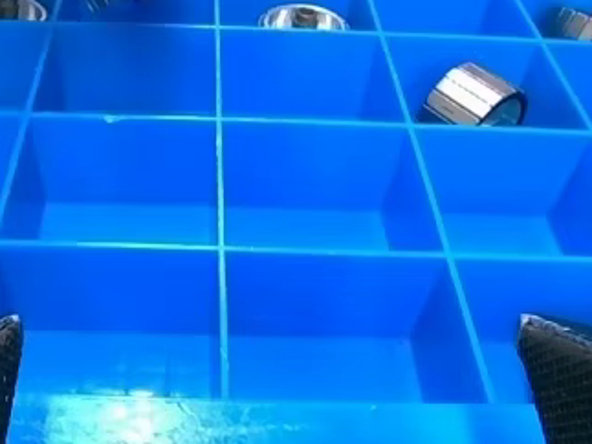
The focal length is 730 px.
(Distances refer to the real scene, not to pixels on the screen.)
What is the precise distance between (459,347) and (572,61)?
133mm

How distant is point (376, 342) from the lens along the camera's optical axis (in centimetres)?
19.2

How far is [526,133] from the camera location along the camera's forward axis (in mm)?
217

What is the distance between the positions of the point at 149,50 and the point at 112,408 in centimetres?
14.5

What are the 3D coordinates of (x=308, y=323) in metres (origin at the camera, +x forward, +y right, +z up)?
(0.186, 0.003, -0.026)

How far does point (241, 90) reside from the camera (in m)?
0.246

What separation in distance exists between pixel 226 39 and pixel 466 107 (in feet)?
0.252

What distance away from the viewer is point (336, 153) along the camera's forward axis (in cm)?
21.2

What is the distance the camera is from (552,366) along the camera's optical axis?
98 mm

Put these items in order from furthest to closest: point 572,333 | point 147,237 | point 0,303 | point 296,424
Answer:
point 147,237, point 0,303, point 296,424, point 572,333

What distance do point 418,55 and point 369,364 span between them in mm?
111

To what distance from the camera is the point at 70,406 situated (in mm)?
115

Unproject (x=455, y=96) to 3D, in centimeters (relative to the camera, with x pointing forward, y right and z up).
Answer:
(23.0, 4.7, 3.8)

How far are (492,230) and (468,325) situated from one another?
0.235 ft

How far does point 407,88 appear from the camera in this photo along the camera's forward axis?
0.824ft

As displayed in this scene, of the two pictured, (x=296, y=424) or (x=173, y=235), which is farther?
(x=173, y=235)

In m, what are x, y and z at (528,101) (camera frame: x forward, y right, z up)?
(0.251, 0.075, 0.039)

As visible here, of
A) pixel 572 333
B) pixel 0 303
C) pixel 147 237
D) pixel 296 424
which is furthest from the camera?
pixel 147 237

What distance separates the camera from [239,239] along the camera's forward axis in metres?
0.212

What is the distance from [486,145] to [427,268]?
0.057 meters

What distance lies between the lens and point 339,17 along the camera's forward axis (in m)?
0.283

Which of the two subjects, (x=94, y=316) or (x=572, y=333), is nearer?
(x=572, y=333)

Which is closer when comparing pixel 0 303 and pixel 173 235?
pixel 0 303
